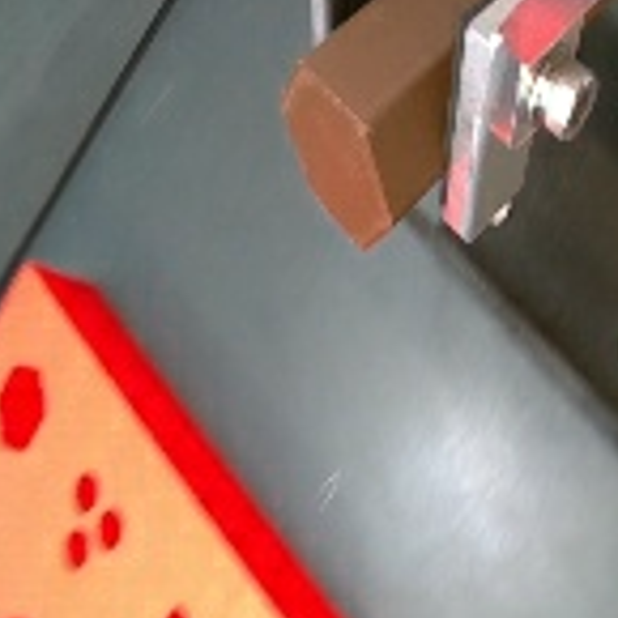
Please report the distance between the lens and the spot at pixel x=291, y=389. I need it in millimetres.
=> about 351 mm
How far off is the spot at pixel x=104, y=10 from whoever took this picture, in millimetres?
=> about 407 mm
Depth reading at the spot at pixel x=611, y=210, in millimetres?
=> about 285 mm
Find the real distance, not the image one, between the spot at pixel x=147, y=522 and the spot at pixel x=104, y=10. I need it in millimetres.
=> about 231 mm
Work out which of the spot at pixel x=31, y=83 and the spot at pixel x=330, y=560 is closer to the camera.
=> the spot at pixel x=330, y=560
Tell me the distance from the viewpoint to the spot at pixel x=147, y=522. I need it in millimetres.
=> about 319 mm
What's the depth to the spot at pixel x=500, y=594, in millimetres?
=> about 294 mm
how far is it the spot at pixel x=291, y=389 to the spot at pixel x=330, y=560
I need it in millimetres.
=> about 67 mm
